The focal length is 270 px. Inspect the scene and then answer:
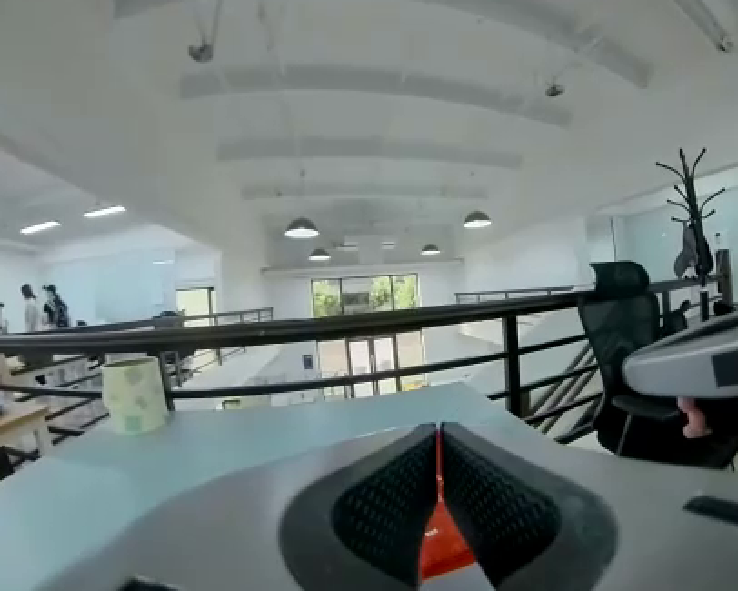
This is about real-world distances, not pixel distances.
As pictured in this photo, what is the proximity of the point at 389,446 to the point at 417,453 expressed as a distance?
0.010 metres

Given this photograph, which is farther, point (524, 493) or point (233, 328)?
point (233, 328)

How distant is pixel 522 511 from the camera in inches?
2.18

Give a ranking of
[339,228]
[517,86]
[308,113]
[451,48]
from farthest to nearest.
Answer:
[339,228] → [308,113] → [517,86] → [451,48]

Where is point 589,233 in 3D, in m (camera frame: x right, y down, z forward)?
(3.795, -1.093, 3.719)

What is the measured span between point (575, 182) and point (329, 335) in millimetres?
4641

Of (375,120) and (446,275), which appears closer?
(375,120)

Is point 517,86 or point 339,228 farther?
point 339,228

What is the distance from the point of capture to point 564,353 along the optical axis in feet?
7.999

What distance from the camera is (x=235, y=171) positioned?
4.468 metres

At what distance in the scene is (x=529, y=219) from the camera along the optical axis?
4418 millimetres

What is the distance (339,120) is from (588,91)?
354.1 centimetres

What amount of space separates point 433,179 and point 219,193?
386.2 cm

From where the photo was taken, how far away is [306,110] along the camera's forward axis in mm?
3356

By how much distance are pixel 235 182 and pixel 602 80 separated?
237.07 inches

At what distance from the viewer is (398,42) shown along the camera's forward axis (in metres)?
2.270

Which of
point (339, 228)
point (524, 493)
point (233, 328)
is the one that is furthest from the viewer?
point (339, 228)

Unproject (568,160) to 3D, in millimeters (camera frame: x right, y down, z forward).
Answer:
(3153, -2244, 3416)

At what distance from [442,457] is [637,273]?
1422mm

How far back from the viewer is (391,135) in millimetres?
3972

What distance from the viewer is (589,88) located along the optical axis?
2.285 meters

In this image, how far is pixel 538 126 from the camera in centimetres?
329.4

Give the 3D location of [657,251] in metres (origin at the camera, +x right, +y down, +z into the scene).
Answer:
(4.667, -0.713, 2.933)
